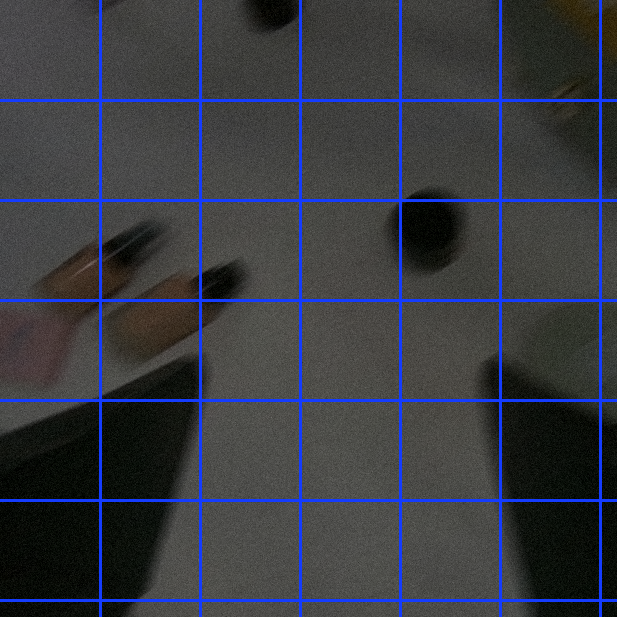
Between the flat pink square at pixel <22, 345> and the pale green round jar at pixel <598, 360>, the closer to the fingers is the pale green round jar.
